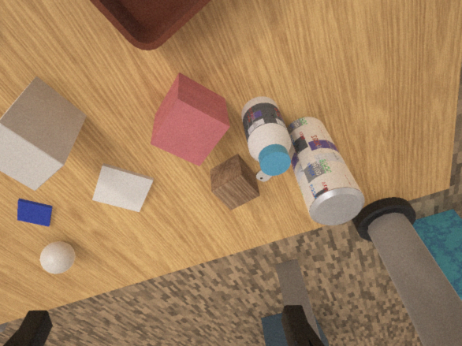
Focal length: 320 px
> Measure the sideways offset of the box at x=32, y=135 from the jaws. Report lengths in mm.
Around 141 mm to the left.
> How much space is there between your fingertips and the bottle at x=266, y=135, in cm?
About 23.9 cm from the bottle at x=266, y=135.
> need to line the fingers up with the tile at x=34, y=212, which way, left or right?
Easy: left.
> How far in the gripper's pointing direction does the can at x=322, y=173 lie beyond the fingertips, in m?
0.199 m ahead.
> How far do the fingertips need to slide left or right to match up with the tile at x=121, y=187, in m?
0.097 m to the left, more or less.
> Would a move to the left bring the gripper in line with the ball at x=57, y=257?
Yes.
